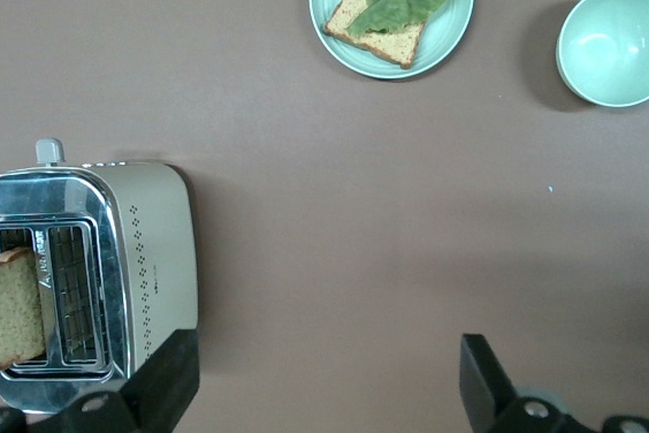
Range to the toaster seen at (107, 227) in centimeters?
43.0 cm
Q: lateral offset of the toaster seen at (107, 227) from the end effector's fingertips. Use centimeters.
Left 23.3 cm
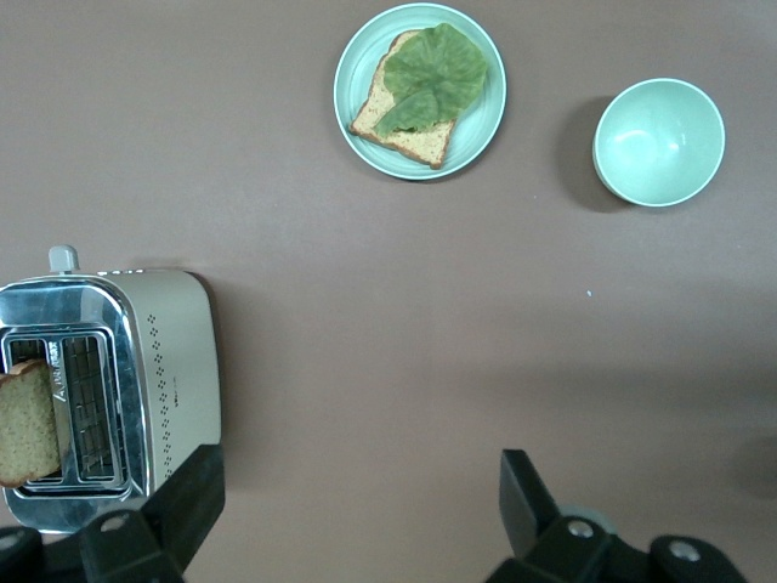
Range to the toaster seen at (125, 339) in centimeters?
43.4 cm
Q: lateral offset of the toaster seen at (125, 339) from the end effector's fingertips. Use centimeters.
Left 23.8 cm
